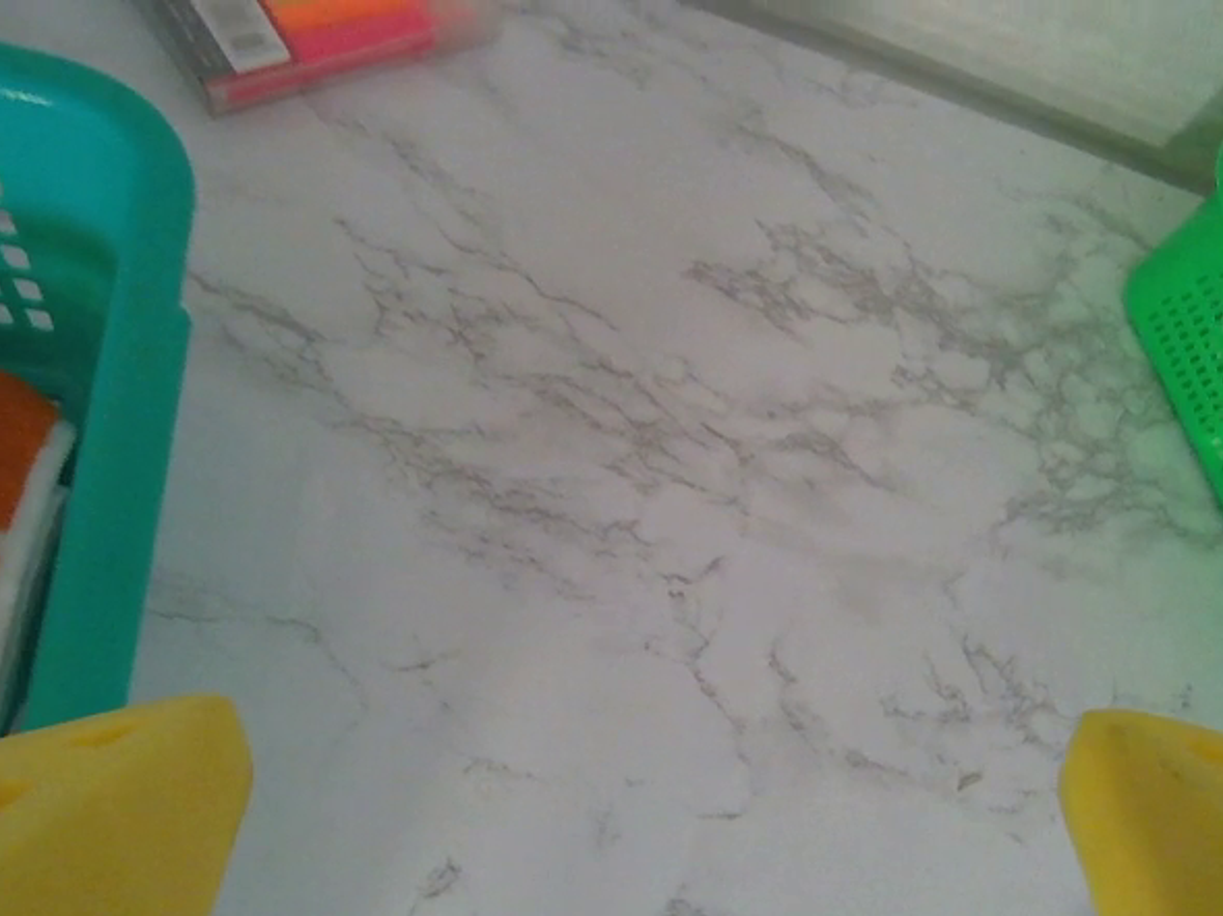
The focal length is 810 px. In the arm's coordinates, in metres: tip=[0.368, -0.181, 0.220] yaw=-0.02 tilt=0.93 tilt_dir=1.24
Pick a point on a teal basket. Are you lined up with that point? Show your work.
Teal basket: pixel (92, 187)
Where the gripper would land if lowered straight down: (424, 770)
Offset right in the image ≈ -0.112 m
Offset up in the image ≈ 0.140 m
Image right, in the arm's axes = (cos(yaw), sin(yaw)) = (cos(-0.02), sin(-0.02)) = (1.000, -0.020)
Image up, in the arm's axes = (-sin(yaw), cos(yaw)) = (0.020, 1.000)
Move = offset right × image right + offset up × image up = -0.112 × (1.000, -0.020) + 0.140 × (0.020, 1.000) = (-0.109, 0.142) m
New position = tip + move = (0.368, -0.181) + (-0.109, 0.142) = (0.259, -0.039) m
Length of the move = √((-0.109)² + 0.142²) = 0.179 m
Lined up (within 0.02 m)? 0.179 ≥ 0.02, so no
